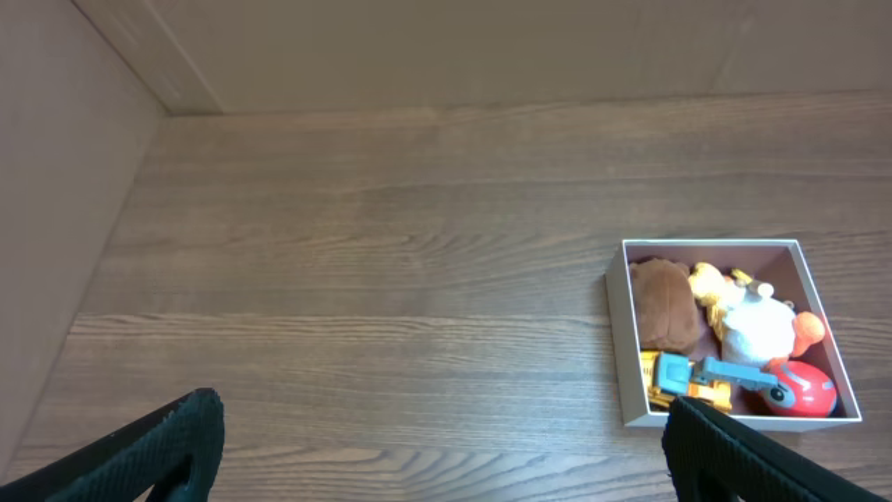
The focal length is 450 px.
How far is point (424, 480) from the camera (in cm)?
49.8
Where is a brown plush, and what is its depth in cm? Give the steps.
Location: (666, 315)
Edge pixels: (659, 260), (671, 350)
Apparent span = √((671 - 659)² + (350 - 260)²) = 91 px
Real span ≈ 9.9 cm
Distance = focal length · real span / apparent span = 450 · 9.9 / 91 = 49.0 cm
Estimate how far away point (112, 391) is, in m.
0.573
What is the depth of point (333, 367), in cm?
56.5
